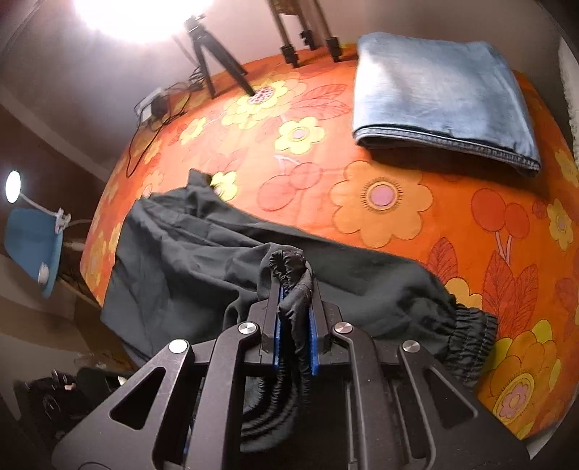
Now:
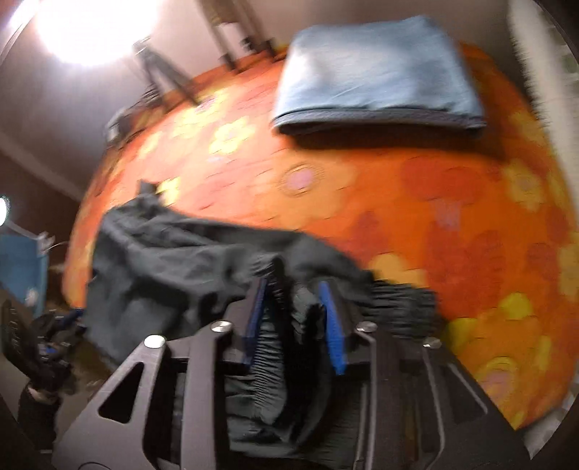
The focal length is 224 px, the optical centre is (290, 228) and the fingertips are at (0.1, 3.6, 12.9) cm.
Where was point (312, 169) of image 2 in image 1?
[392, 186]
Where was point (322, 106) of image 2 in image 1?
[407, 125]
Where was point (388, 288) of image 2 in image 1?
[465, 311]
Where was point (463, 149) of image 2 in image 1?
[518, 186]
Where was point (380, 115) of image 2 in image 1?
[460, 145]
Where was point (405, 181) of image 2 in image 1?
[473, 211]
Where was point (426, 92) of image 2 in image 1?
[497, 128]
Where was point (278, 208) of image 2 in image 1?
[360, 223]
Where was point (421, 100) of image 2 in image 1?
[494, 136]
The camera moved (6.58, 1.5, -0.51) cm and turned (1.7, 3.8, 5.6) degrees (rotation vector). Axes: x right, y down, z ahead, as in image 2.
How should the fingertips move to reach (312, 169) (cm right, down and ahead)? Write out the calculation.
Same point in image 1: (392, 186)
Lens distortion: too large to triangulate
Depth ≈ 22.8 cm
Right of the camera ≈ 2.3 cm
Down from the camera ≈ -6.2 cm
Offset = (right, down, depth) − fingertips = (2.3, -6.2, 22.8) − (0.1, 3.6, 12.9) = (2.2, -9.8, 9.9) cm
Between the fingers? no
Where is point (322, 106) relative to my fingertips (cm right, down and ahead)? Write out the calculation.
Same point in image 1: (407, 125)
Lens distortion: too large to triangulate
Depth ≈ 20.8 cm
Right of the camera ≈ 3.4 cm
Down from the camera ≈ -12.8 cm
Offset = (right, down, depth) − fingertips = (3.4, -12.8, 20.8) − (0.1, 3.6, 12.9) = (3.3, -16.4, 7.9) cm
Between the fingers? no
